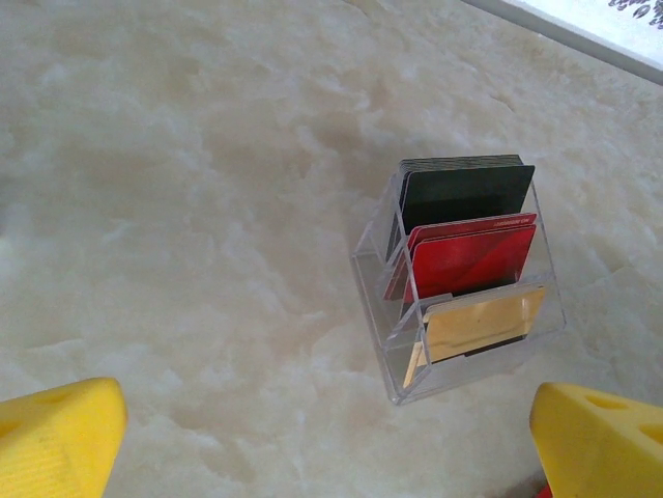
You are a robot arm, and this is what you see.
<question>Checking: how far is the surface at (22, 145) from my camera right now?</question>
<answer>21.8 centimetres</answer>
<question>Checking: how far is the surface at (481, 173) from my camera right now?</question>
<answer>22.3 centimetres</answer>
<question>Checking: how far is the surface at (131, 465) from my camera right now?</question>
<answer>18.6 centimetres</answer>
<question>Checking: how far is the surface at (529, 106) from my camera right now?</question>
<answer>37.9 centimetres</answer>
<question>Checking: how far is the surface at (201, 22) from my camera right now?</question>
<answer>28.6 centimetres</answer>
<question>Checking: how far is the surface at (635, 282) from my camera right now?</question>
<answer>34.4 centimetres</answer>
